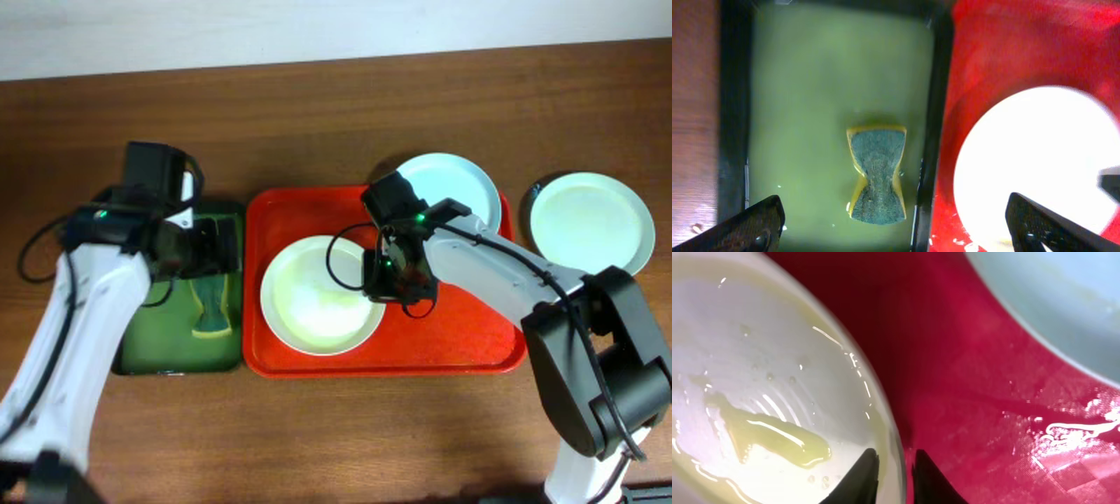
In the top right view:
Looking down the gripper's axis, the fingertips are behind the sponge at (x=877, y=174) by 4.0 in.
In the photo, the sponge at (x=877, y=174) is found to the left of the gripper.
